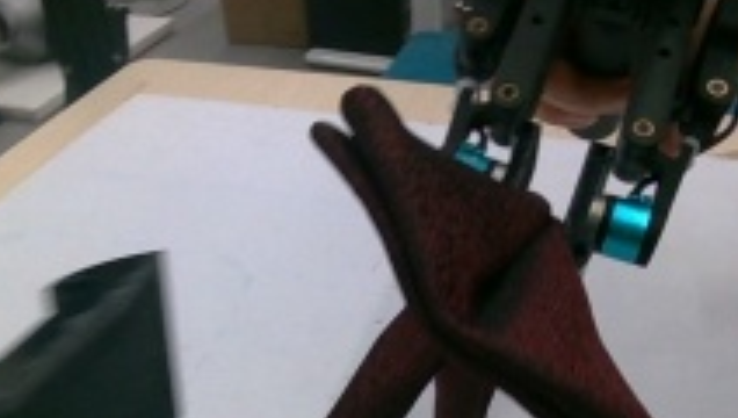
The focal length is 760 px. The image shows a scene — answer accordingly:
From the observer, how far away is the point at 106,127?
60.1 centimetres

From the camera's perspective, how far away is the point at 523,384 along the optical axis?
3.50 inches

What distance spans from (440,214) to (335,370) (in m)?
0.287

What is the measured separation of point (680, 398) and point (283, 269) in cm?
22.5

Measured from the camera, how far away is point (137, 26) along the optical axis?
2.521 m

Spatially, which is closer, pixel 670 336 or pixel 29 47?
pixel 670 336

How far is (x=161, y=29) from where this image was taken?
2.503 m

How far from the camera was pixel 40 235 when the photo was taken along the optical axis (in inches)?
18.86

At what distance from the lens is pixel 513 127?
0.642 feet

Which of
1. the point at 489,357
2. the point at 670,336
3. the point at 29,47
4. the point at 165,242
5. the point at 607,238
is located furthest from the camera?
the point at 29,47

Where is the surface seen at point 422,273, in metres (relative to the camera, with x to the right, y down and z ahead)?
(0.007, 0.008, 0.092)

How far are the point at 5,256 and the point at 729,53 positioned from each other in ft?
1.366

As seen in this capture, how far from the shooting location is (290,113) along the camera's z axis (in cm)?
60.9

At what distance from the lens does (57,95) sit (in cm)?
208.7

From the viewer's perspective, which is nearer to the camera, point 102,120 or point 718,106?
point 718,106

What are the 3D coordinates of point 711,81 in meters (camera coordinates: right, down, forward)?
(0.087, -0.032, 0.189)

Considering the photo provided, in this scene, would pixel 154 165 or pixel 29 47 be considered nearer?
pixel 154 165

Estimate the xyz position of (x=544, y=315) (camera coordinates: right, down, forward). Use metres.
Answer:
(0.023, 0.014, 0.099)

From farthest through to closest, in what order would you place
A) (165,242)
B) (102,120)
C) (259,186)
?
(102,120) → (259,186) → (165,242)

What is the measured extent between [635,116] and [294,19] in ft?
7.363

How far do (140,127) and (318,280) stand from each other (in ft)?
0.803

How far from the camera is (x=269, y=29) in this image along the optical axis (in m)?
2.393

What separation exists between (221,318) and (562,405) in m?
0.336
